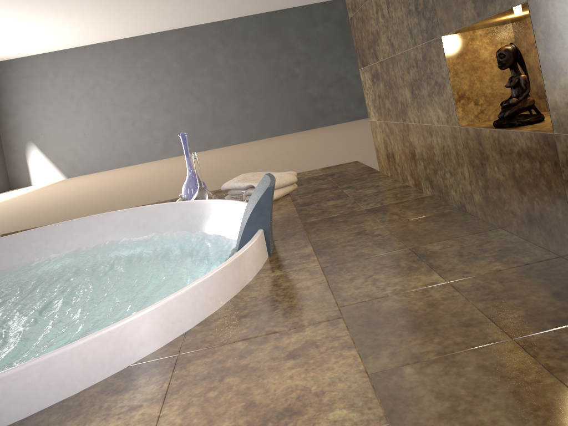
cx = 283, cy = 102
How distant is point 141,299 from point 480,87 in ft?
4.65

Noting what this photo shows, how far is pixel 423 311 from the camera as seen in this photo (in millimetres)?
1186

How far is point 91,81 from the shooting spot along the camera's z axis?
30.9 feet

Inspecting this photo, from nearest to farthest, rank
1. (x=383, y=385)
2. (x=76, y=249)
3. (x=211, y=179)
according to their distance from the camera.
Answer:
(x=383, y=385), (x=76, y=249), (x=211, y=179)

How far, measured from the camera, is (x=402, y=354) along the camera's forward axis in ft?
3.33

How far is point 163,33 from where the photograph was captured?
9539mm

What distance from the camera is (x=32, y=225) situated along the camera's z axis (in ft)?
13.1

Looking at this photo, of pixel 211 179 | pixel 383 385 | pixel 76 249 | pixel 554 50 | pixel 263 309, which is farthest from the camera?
pixel 211 179

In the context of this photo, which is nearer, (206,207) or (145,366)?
(145,366)

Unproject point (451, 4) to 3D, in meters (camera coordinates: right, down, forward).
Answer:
(0.60, -0.35, 1.72)

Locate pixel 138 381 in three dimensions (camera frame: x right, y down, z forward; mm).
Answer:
(-265, 509, 876)

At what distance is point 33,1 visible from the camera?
614 centimetres

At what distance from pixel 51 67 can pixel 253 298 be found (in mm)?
9434

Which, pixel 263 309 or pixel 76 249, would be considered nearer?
pixel 263 309

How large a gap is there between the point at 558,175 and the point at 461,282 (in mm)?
388

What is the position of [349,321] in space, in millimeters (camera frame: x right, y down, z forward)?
(166, 552, 1207)

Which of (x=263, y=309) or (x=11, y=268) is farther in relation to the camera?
(x=11, y=268)

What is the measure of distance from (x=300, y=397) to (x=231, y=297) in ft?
1.59

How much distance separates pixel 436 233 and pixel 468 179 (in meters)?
0.27

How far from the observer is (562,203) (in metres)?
1.29

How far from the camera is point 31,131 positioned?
30.6 ft

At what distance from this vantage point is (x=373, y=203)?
2411 mm

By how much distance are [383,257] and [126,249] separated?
1136mm
